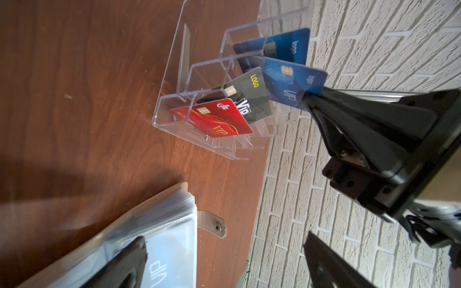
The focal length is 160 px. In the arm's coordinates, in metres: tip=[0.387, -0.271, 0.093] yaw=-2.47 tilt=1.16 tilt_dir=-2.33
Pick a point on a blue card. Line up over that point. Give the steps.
Blue card: at (290, 78)
Spot straight below the gripper: (154, 211)
Error right in the picture ≈ 0.083 m
Error up in the picture ≈ 0.086 m
Picture right, in the arm's axes = (cos(yaw), sin(yaw)) = (cos(-2.47), sin(-2.47)) = (-0.783, -0.622)
Picture up, in the arm's axes = (-sin(yaw), cos(yaw)) = (0.622, -0.783)
Move = error right × picture right + error up × picture up = 0.083 × (-0.783, -0.622) + 0.086 × (0.622, -0.783) = (-0.011, -0.119) m
Target = tip + move = (0.387, -0.271) + (-0.011, -0.119) = (0.376, -0.390) m
Distance to move = √((-0.011)² + (-0.119)²) = 0.120 m
Lined up to begin with (within 0.02 m)? 0.120 ≥ 0.02, so no
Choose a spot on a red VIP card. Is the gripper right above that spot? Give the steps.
Red VIP card: at (215, 117)
Spot straight below the gripper: (154, 211)
Error right in the picture ≈ 0.064 m
Error up in the picture ≈ 0.055 m
Picture right, in the arm's axes = (cos(yaw), sin(yaw)) = (cos(-2.47), sin(-2.47)) = (-0.783, -0.622)
Picture up, in the arm's axes = (-sin(yaw), cos(yaw)) = (0.622, -0.783)
Move = error right × picture right + error up × picture up = 0.064 × (-0.783, -0.622) + 0.055 × (0.622, -0.783) = (-0.016, -0.083) m
Target = tip + move = (0.387, -0.271) + (-0.016, -0.083) = (0.371, -0.354) m
Distance to move = √((-0.016)² + (-0.083)²) = 0.085 m
Lined up (within 0.02 m)? 0.085 ≥ 0.02, so no
